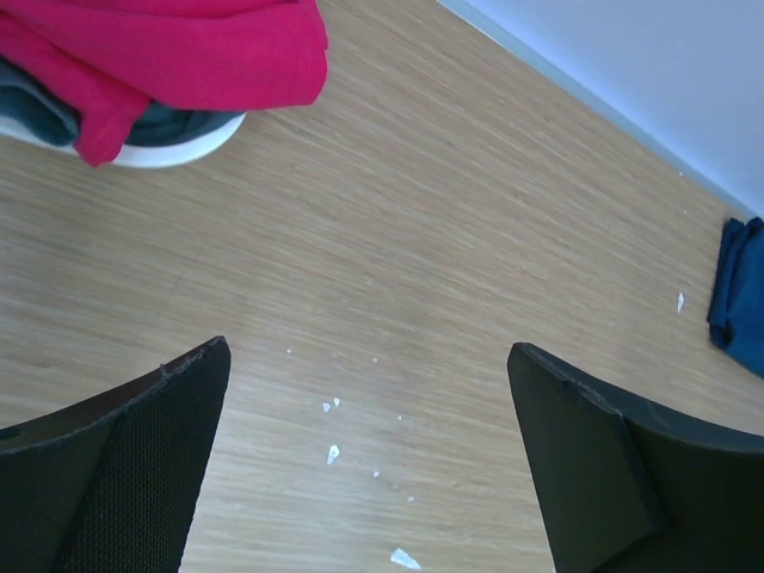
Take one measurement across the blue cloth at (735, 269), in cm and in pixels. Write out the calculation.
True span ≈ 21.5 cm
Edge pixels: (735, 220), (735, 359)
Span in the image = 359 − 220 = 139 px
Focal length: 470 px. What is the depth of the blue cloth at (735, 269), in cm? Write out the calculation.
Depth = focal length × true span ÷ span in the image = 470 × 21.5 ÷ 139 = 72.7 cm
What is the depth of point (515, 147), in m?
0.532
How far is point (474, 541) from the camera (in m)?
0.464
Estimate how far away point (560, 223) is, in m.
0.555
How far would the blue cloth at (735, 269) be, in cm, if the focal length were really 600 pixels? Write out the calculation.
Depth = focal length × true span ÷ span in the image = 600 × 21.5 ÷ 139 = 92.8 cm
